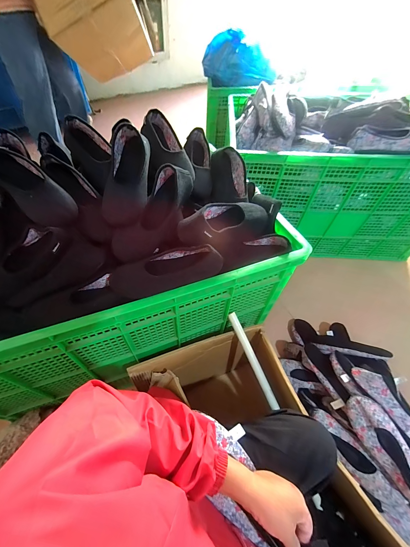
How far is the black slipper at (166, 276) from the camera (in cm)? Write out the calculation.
Edge pixels: (111, 289), (220, 254)
Physical span across the view ≈ 25.9 cm
Apparent span = √((220 - 111)² + (289 - 254)²) = 114 px
Focal length ≈ 230 px
Depth = focal length × physical span / apparent span = 230 × 25.9 / 114 = 52.3 cm
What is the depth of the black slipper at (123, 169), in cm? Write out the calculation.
Edge pixels: (131, 124), (115, 226)
Physical span across the view ≈ 23.9 cm
Apparent span = √((131 - 115)² + (226 - 124)²) = 103 px
Depth = focal length × physical span / apparent span = 230 × 23.9 / 103 = 53.4 cm
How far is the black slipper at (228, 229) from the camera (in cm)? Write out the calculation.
Edge pixels: (177, 231), (266, 227)
Physical span across the view ≈ 22.0 cm
Apparent span = √((266 - 177)² + (231 - 227)²) = 89 px
Depth = focal length × physical span / apparent span = 230 × 22.0 / 89 = 56.9 cm
